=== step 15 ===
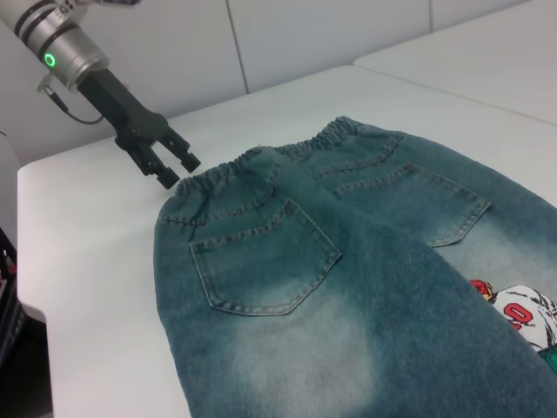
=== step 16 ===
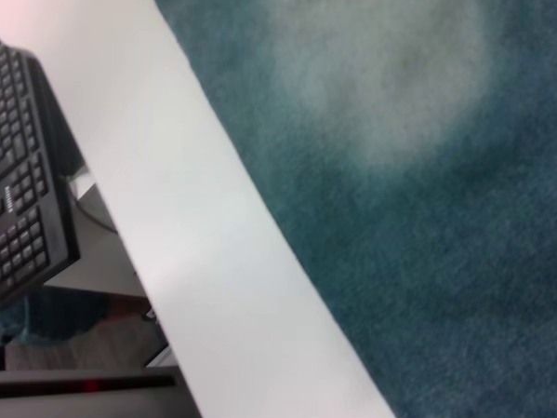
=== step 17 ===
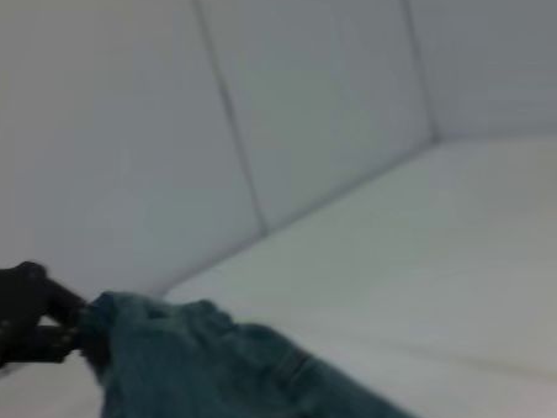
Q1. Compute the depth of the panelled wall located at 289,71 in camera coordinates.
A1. 1.046 meters

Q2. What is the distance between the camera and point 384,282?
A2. 0.749 meters

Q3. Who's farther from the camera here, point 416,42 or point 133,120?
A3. point 416,42

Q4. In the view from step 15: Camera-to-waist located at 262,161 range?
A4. 0.597 meters

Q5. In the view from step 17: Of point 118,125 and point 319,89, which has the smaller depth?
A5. point 118,125

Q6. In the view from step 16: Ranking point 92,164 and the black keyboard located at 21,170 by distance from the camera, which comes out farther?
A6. the black keyboard located at 21,170

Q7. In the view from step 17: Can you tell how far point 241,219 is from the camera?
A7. 1.015 meters

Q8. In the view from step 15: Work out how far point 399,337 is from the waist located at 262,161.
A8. 0.300 meters

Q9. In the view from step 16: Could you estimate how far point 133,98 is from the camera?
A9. 0.325 meters

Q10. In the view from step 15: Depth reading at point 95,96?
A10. 0.561 meters

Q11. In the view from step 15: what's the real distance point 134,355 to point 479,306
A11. 0.250 meters

